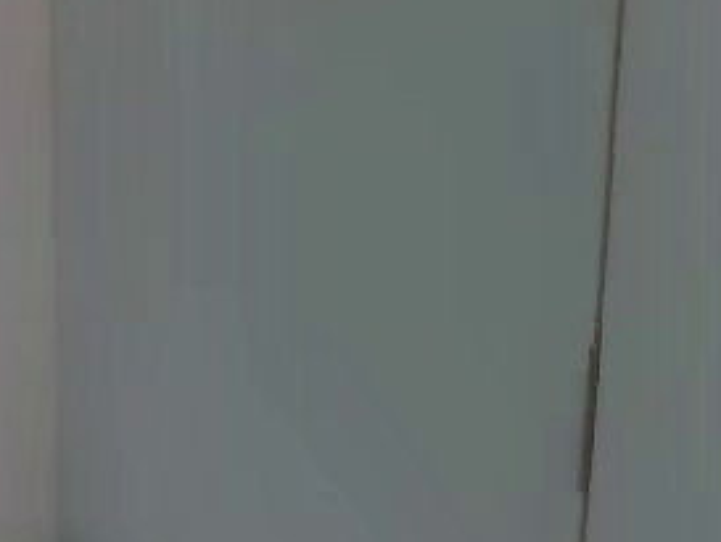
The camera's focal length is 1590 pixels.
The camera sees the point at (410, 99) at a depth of 561 mm.
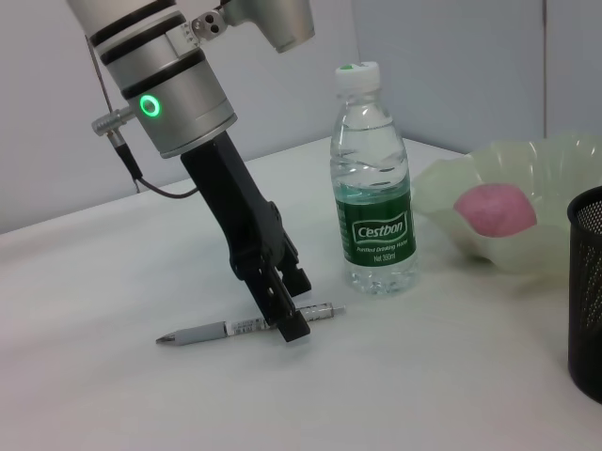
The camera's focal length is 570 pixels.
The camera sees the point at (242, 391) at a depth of 380 mm.
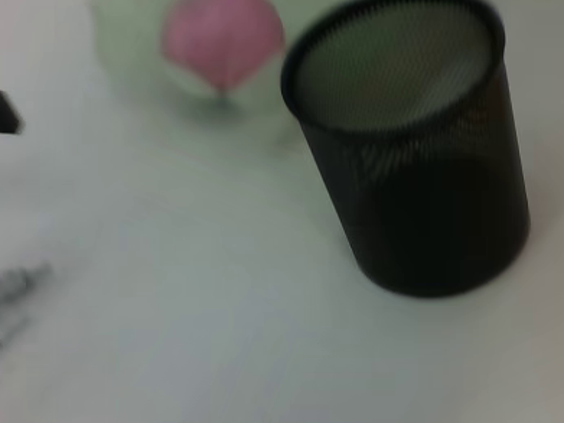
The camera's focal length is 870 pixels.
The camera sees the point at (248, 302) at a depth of 397 mm.
